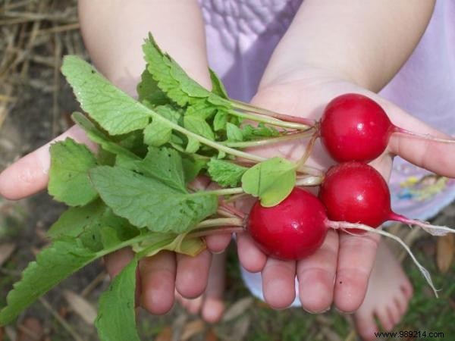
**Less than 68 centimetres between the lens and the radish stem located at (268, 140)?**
yes

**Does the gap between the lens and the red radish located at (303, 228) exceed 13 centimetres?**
yes

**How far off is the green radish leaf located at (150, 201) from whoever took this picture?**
Approximately 29.8 centimetres.

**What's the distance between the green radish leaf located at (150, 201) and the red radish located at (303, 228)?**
I get 5.3 centimetres.

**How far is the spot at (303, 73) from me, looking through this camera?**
Maybe 34.5 centimetres.

